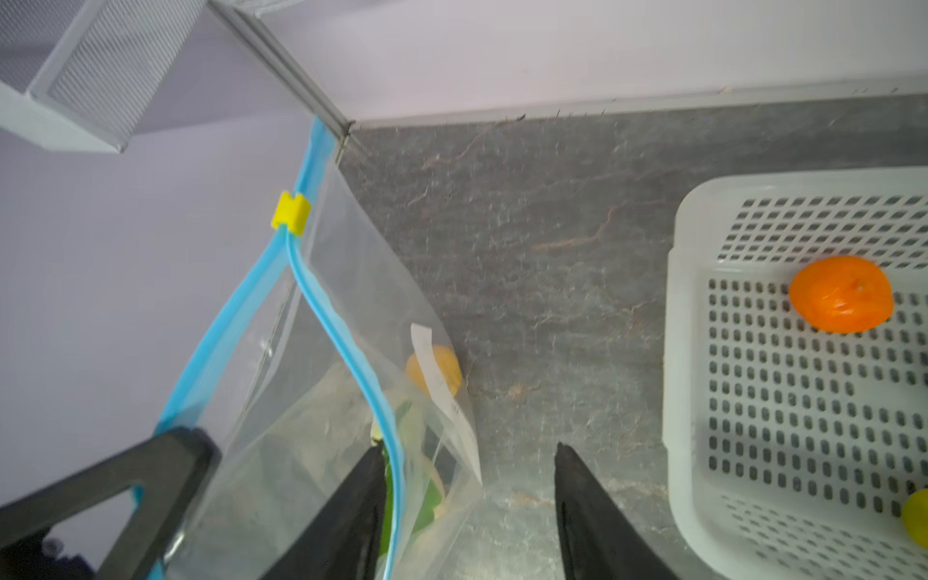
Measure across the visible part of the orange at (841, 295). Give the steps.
True size: about 6.1 cm
Opposite edges: (839, 256), (843, 333)
Size in the image = sqrt((843 - 839)^2 + (333 - 256)^2) = 77 px
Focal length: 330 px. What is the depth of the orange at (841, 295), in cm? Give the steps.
Distance = focal length * true size / size in the image = 330 * 6.1 / 77 = 26.1 cm
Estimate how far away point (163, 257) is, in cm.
45.7
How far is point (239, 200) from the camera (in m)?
0.536
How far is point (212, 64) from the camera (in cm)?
48.2
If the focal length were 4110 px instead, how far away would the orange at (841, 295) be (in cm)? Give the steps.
Distance = focal length * true size / size in the image = 4110 * 6.1 / 77 = 325.6 cm
